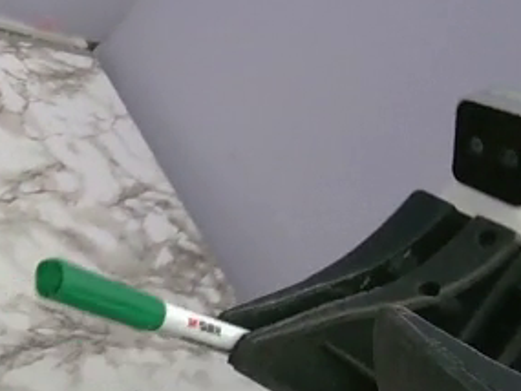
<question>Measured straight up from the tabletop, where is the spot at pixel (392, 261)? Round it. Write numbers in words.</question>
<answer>thirty-three centimetres</answer>
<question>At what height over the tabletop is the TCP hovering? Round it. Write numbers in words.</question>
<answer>thirty-four centimetres</answer>
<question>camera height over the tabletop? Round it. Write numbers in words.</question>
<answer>forty-three centimetres</answer>
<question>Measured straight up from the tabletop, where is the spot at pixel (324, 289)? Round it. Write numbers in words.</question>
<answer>thirty-one centimetres</answer>
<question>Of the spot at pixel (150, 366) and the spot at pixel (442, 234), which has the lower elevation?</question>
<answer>the spot at pixel (150, 366)</answer>
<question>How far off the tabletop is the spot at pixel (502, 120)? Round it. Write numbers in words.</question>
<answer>thirty-nine centimetres</answer>
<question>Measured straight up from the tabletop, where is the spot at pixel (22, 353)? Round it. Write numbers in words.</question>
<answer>zero centimetres</answer>
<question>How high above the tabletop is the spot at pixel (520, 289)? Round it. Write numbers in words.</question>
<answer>thirty-six centimetres</answer>
